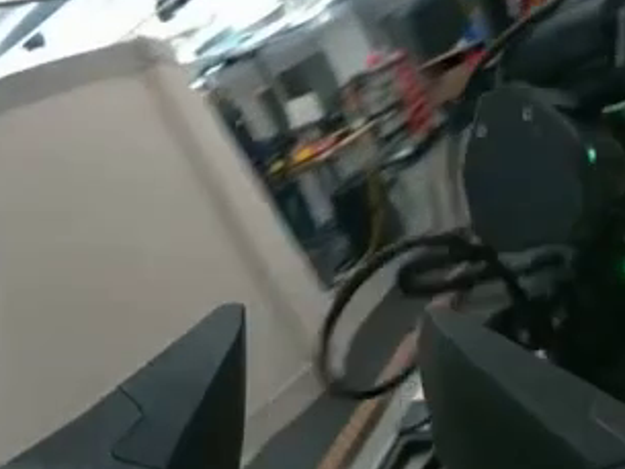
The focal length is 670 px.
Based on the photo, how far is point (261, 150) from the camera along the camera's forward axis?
5390 mm

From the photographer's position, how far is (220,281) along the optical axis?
325 mm

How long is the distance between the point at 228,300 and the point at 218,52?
5.304 m

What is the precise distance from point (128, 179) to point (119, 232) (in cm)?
2.6

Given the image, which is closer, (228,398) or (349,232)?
(228,398)

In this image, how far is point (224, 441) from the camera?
0.276 ft

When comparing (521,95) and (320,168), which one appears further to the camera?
(320,168)

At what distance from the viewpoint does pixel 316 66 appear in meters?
5.457

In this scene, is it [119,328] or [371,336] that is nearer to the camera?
[119,328]

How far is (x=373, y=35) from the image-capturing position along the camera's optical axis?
5.480 meters

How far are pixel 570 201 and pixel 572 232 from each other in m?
0.014

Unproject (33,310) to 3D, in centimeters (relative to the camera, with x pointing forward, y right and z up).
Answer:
(29.0, -12.5, -3.4)

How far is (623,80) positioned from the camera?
0.332 meters

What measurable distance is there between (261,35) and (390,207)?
69.19 inches

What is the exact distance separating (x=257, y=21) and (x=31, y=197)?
17.694 feet

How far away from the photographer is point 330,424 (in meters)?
2.804

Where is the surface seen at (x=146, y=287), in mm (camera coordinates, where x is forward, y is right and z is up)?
(301, -76, -24)

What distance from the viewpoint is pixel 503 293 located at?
0.352 meters

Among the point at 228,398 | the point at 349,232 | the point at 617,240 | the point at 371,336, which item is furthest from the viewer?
the point at 349,232

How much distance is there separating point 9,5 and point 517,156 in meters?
4.978

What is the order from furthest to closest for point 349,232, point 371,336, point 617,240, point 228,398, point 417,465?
1. point 349,232
2. point 371,336
3. point 417,465
4. point 617,240
5. point 228,398

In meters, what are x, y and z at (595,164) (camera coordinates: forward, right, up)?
(0.295, 0.123, 0.030)

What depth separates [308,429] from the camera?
287.7 centimetres
